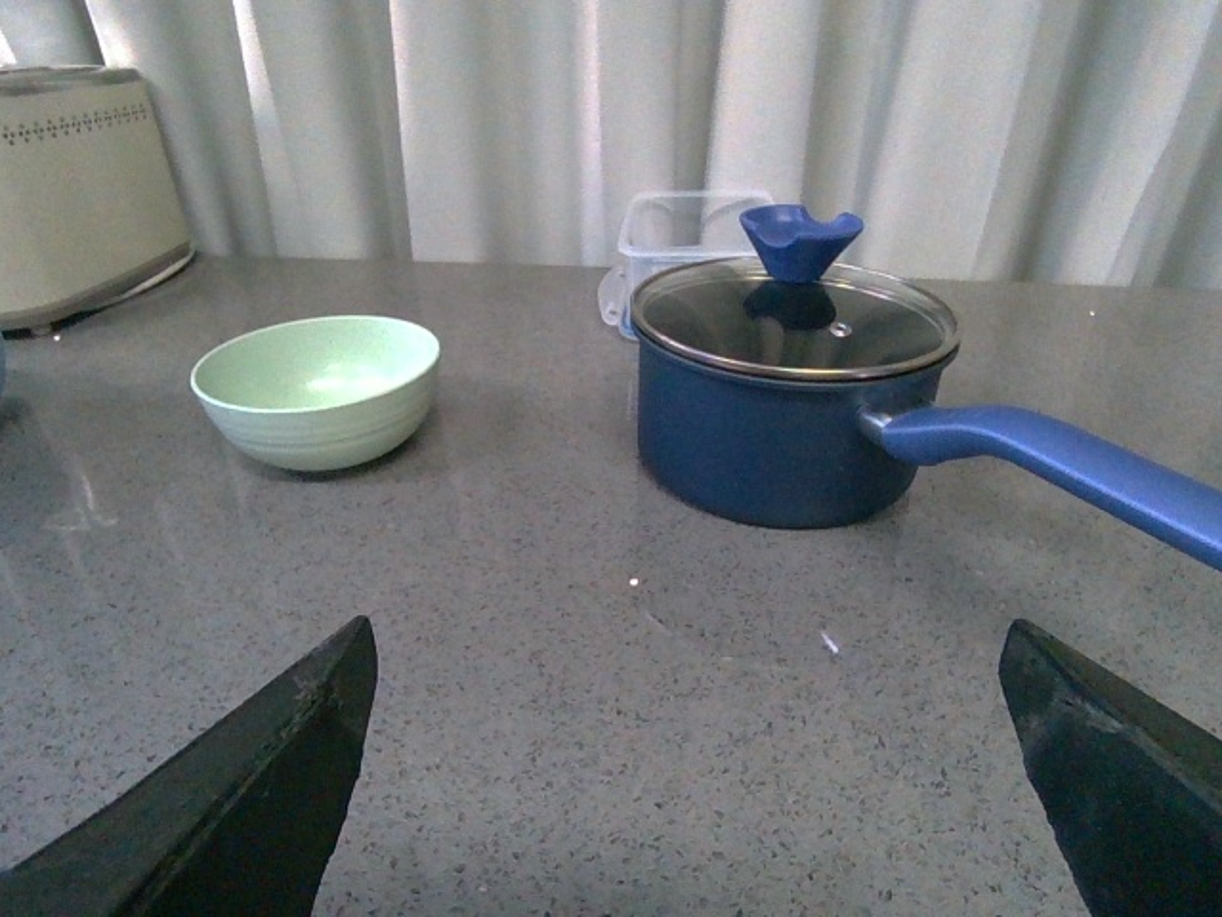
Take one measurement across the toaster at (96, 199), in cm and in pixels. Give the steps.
Physical size ≈ 21.2 cm
Opposite edges: (96, 67), (96, 308)
Apparent size = 308 - 67 = 241 px
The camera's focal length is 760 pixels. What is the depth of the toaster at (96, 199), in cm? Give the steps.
Depth = focal length × physical size / apparent size = 760 × 21.2 / 241 = 66.9 cm
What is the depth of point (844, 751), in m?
0.271
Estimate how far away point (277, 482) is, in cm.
42.3
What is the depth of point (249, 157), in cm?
76.8
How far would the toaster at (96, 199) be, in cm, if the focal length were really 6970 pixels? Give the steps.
Depth = focal length × physical size / apparent size = 6970 × 21.2 / 241 = 613.1 cm
